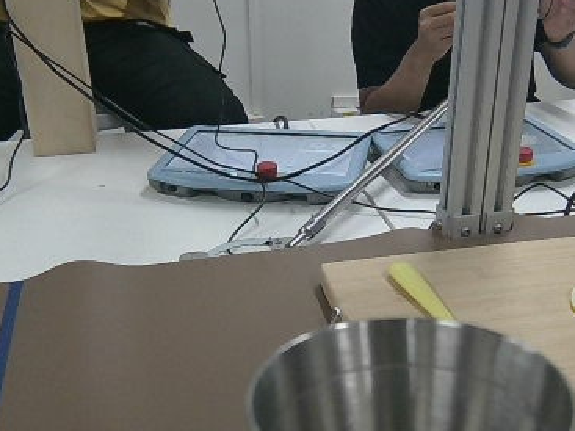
Say the depth of the spot at x=96, y=11. (in cm) Approx. 150.6 cm
As seen in the photo, which lies farther from the camera: the spot at x=187, y=375 or the spot at x=35, y=33? The spot at x=35, y=33
So how far away from us is the spot at x=212, y=206 in this picture? (in cm) Approx. 98.7 cm
Is it the case that the spot at x=119, y=400 is closer to the camera than the spot at x=159, y=284? (yes/no) Yes
Depth reading at the spot at x=14, y=160? (in cm) Approx. 116.7 cm
